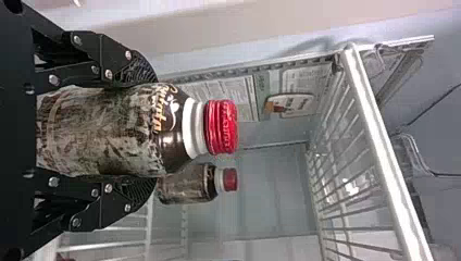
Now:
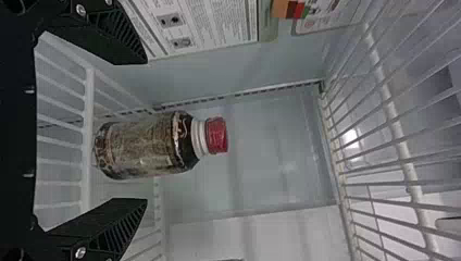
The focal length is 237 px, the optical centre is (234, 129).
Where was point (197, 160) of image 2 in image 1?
[216, 194]
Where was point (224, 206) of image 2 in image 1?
[233, 231]
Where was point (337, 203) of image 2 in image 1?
[317, 234]
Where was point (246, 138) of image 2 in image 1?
[251, 180]
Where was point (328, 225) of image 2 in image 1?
[310, 250]
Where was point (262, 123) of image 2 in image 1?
[264, 169]
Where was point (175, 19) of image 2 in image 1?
hidden
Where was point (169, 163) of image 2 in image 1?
[199, 195]
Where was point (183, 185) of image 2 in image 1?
[203, 213]
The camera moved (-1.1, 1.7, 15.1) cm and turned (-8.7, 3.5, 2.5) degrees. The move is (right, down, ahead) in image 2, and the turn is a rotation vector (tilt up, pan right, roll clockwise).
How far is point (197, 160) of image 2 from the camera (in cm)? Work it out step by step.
Match in image 1: (216, 194)
Lens distortion: small
Corrected for the turn = (216, 194) rotated by (8.7, -3.5, -2.5) degrees = (204, 158)
Shift in x = 204 − 197 = 7 px, too small to triangulate
Estimated depth ≈ 24.3 cm
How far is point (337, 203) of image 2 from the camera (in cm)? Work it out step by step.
Match in image 1: (317, 234)
Lens distortion: small
Corrected for the turn = (317, 234) rotated by (8.7, -3.5, -2.5) degrees = (301, 189)
Shift in x = 301 − 337 = -36 px
Pixels from centre = 301 − 234 = 67 px
Depth = (focal length × move right − pixels from centre × move ahead) / shift = (237 × (-1.1) − 67 × 15.1) / (-36) = (-260.7 − 1011.7) / (-36) = -1272.4 / (-36) = 35.3 cm
